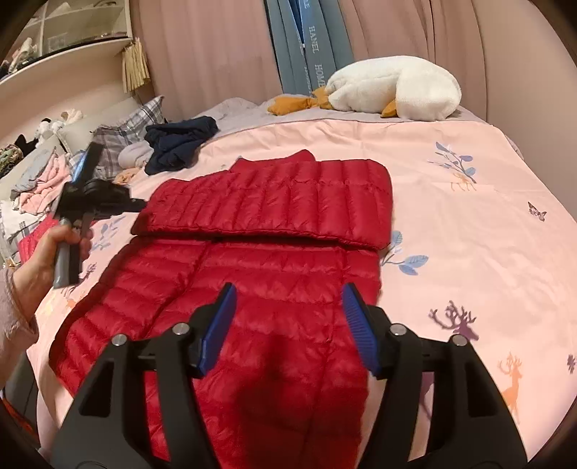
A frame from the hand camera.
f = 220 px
the bedspread at (469, 224) depth (from camera) = 24 centimeters
the white plush goose at (393, 88) distance from the bedspread at (469, 224) = 52 centimeters
the white plush goose at (393, 88) vs pixel (421, 309) closest = pixel (421, 309)
distance from camera to pixel (437, 204) = 29 centimeters
depth reading for pixel (137, 276) = 25 centimeters
pixel (99, 216) distance from viewpoint = 28 centimeters
camera-to-pixel (149, 273) distance = 25 centimeters
